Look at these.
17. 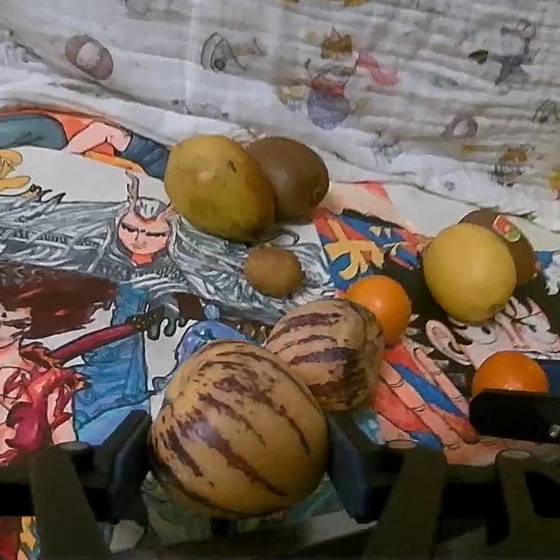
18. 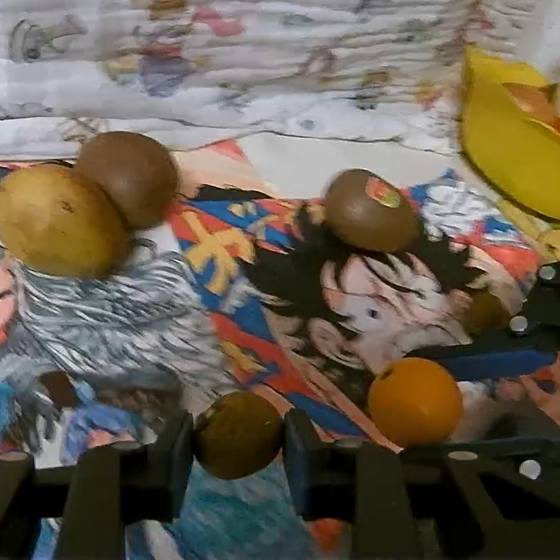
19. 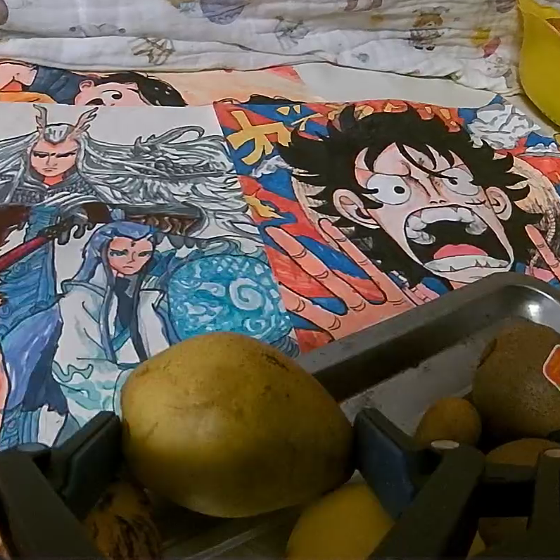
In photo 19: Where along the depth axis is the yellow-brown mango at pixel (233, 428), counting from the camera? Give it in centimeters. I'd estimate 13.0 cm.
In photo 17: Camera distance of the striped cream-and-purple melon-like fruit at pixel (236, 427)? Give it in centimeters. The striped cream-and-purple melon-like fruit at pixel (236, 427) sits about 12.4 cm away.
